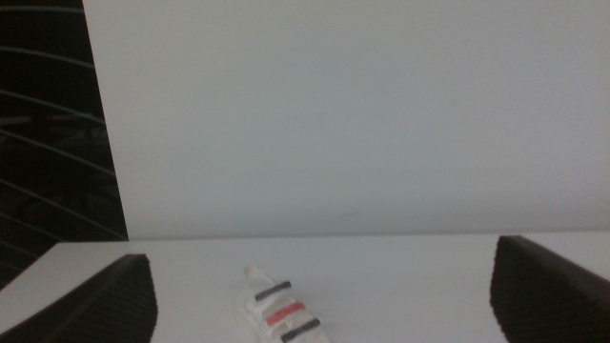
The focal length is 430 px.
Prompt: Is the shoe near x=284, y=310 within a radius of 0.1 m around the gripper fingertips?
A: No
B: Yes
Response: A

